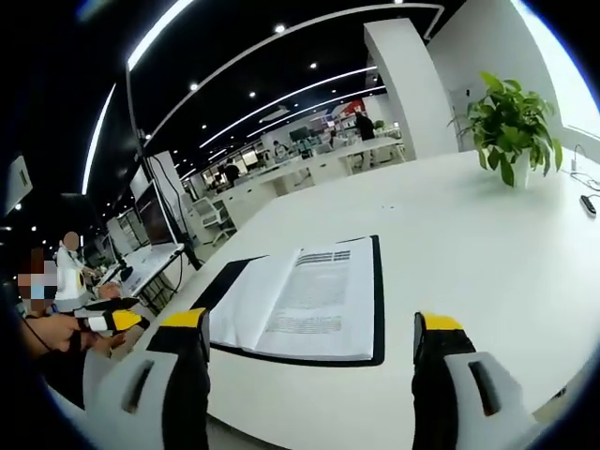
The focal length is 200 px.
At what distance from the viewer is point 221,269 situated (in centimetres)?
61.9

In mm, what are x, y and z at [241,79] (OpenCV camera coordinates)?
(-1357, -3058, 3001)

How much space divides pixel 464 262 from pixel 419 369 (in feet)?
0.907

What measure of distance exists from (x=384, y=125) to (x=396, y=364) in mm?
6047

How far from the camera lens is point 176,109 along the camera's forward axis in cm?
242.8

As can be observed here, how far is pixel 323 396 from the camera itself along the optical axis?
179mm

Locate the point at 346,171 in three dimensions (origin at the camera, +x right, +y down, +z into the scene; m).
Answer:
(0.562, -0.856, 2.782)

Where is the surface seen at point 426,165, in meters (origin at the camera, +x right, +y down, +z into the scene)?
(0.591, -0.321, 0.829)

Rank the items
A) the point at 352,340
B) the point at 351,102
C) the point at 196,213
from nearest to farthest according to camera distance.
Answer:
the point at 352,340, the point at 196,213, the point at 351,102

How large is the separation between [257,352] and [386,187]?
710 mm

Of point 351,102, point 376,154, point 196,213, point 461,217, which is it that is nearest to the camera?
point 461,217

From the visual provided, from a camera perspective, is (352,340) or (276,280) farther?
(276,280)

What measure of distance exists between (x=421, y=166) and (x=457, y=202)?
490mm

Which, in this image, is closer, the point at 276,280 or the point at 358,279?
the point at 358,279

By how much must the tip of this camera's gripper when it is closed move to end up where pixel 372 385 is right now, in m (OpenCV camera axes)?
(0.073, 0.124, 0.046)

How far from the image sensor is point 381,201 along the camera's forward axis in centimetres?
64.2

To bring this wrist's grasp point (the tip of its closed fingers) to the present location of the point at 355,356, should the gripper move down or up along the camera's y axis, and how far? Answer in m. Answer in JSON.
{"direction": "down", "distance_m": 0.100}

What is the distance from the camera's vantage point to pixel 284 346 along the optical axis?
259mm

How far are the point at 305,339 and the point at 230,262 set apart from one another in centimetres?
47.2

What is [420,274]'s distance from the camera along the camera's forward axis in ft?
0.986

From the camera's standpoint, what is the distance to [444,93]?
176.1cm

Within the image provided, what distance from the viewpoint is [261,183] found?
2.795 meters

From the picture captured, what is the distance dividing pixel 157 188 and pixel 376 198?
2.482 ft

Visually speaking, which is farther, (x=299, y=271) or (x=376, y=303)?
(x=299, y=271)

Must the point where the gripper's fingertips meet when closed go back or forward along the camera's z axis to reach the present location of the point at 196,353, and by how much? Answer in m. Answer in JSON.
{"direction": "back", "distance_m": 0.037}

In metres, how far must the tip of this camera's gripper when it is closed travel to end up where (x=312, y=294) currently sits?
0.230

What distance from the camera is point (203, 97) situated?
2942 millimetres
